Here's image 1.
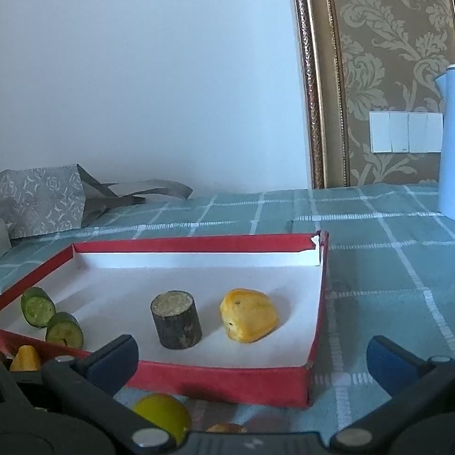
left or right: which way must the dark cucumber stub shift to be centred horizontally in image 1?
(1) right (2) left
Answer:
(1)
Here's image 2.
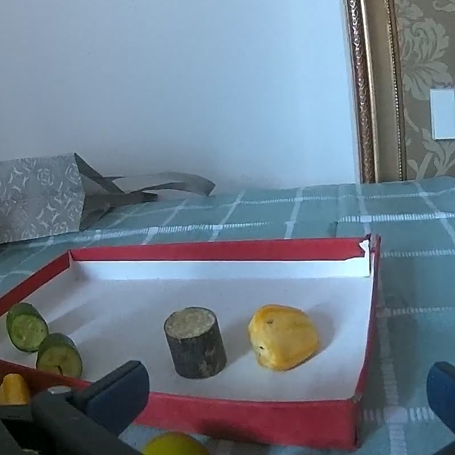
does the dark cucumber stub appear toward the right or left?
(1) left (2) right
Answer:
(1)
